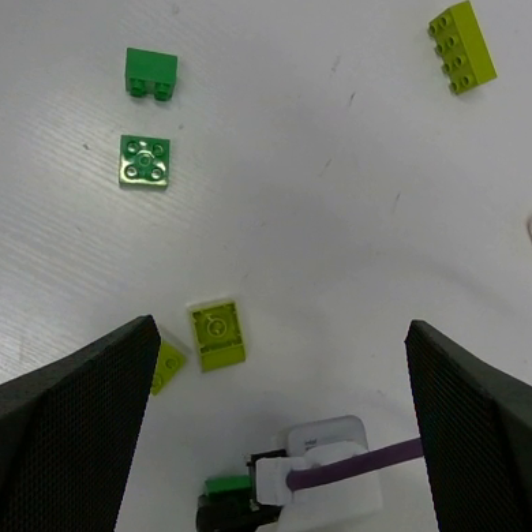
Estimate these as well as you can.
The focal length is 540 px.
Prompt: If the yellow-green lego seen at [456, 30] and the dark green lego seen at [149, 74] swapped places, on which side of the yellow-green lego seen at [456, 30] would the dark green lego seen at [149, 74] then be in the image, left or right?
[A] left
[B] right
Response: B

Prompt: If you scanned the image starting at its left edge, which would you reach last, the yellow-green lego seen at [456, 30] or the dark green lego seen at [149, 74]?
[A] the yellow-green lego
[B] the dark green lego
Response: A

